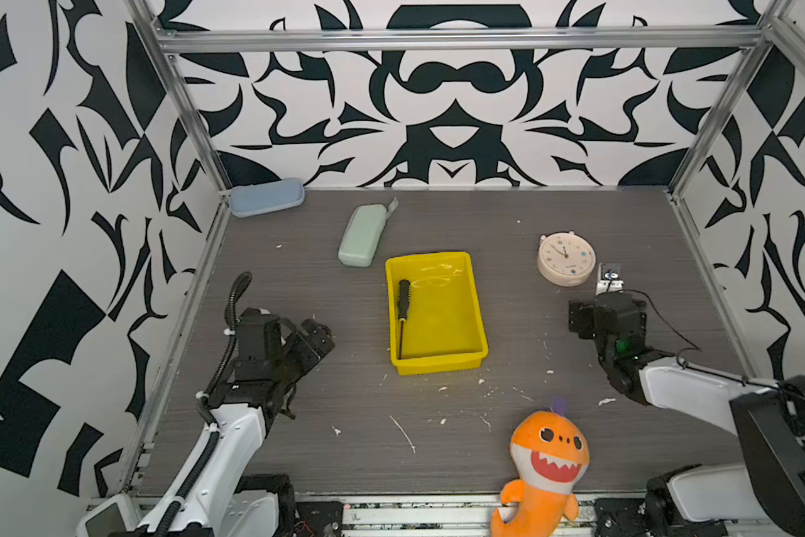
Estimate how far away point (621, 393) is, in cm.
69.2
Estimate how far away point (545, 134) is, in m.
1.163
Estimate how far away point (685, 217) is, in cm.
124.6
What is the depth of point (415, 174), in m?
1.255
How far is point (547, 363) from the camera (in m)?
0.935
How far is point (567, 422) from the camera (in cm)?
79.3
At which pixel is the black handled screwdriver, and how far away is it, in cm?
(405, 284), 102.6 cm
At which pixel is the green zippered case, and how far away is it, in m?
(361, 241), 1.085 m
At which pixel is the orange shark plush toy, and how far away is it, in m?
(548, 446), 0.756 m
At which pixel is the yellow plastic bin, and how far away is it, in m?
(435, 312), 1.016 m
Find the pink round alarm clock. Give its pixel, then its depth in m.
(564, 258), 1.070 m
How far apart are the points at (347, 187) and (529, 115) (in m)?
0.507
